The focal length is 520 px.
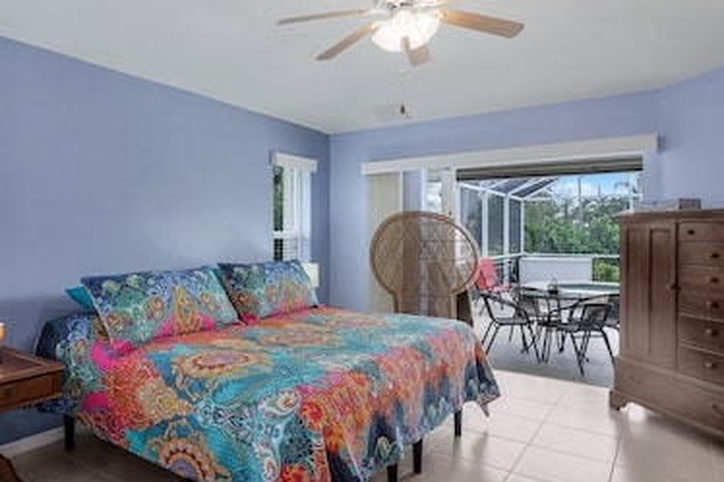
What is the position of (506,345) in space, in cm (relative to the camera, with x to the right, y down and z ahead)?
(158, 118, 621)

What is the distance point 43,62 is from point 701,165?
14.9ft

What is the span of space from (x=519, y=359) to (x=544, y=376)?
2.11ft

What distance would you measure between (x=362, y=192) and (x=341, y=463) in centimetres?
384

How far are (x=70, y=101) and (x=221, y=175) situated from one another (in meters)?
1.42

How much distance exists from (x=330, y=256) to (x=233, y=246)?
1584 mm

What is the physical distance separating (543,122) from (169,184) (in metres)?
3.21

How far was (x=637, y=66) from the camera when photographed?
3.81 meters

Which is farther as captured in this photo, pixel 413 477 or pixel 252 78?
pixel 252 78

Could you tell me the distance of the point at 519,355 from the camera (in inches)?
226

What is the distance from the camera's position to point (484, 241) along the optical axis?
866cm

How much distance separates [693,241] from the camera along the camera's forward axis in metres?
3.50

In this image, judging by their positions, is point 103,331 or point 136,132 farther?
point 136,132

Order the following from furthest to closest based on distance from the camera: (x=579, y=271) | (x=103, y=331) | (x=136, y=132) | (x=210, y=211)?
(x=579, y=271) > (x=210, y=211) > (x=136, y=132) > (x=103, y=331)

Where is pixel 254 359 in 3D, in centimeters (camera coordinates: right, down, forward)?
(-54, 58, 252)

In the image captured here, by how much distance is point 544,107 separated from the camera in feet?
15.6

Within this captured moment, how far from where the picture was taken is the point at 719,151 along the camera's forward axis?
3.97 m

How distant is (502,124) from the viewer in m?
4.92

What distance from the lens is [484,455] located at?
3188mm

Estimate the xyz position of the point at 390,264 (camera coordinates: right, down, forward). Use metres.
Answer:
(0.25, 0.23, 5.41)

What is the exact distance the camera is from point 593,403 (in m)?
4.17

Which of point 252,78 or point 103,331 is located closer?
point 103,331

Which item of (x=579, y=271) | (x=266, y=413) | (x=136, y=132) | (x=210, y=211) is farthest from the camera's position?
(x=579, y=271)
